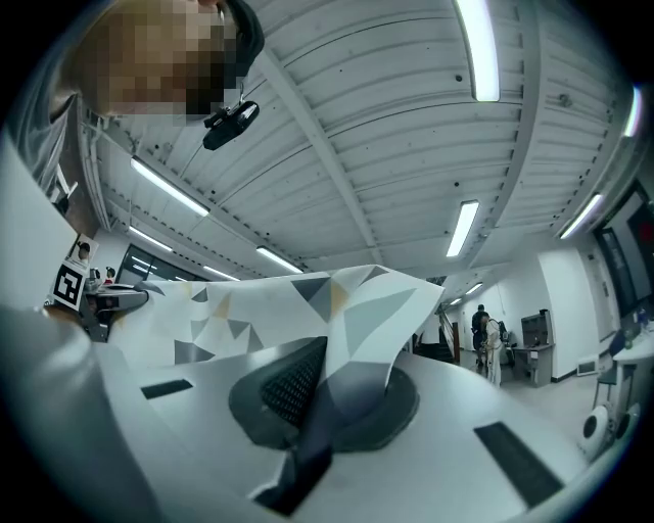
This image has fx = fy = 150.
Along the viewing direction, how far away is the cloth at pixel (235,306) (m)? No need to be exact.
Answer:
The cloth at pixel (235,306) sits about 0.2 meters away.
What's the depth to the point at (470,255) (m)? No need to be exact.
Answer:
Maybe 2.8 meters.
Find the depth of the point at (408,260). (Unit: m) No need to be exact.
Answer:
Estimated at 3.4 meters.
Find the depth of the point at (239,199). (Unit: m) No need to be exact.
Answer:
I'd say 2.1 meters.
Give the depth of the point at (353,228) relative to the camera. (Unit: m) No need to be exact.
Answer:
2.6 meters.
Is the camera closer to the point at (389,227) than to the point at (356,201)?
Answer:
No
How far is the point at (240,250) from me, looking through this camera (m)? No need to be exact.
Answer:
Roughly 3.6 meters from the viewpoint.
